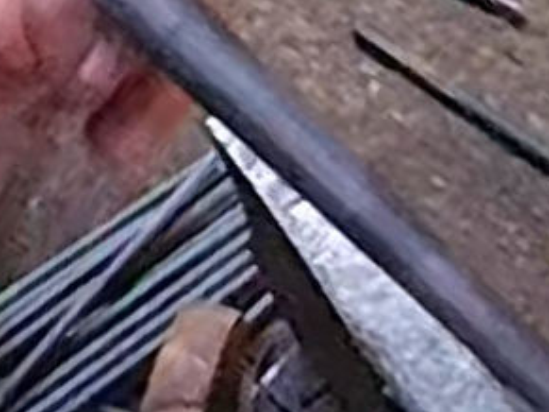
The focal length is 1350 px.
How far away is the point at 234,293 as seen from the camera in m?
1.01

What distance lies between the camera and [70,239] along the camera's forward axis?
103.7 centimetres

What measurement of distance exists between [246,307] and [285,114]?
31.94 inches

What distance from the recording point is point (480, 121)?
1110mm

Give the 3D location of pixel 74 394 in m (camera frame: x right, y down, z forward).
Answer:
(-0.145, 0.136, 0.982)

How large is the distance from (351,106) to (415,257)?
88.4 centimetres

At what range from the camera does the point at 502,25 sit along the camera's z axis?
45.23 inches

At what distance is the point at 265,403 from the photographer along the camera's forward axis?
0.83 meters

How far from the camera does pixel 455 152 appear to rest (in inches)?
43.31

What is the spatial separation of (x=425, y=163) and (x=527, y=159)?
0.08 m

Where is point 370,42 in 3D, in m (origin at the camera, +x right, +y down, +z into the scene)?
(0.081, -0.138, 1.138)

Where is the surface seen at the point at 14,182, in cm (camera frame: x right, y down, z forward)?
(-20.3, -1.8, 104.7)

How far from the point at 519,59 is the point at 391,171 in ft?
0.50

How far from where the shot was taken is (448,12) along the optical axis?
3.783ft

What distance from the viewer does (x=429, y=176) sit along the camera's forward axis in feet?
3.56

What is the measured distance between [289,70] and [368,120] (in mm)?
77

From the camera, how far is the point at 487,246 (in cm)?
106.7
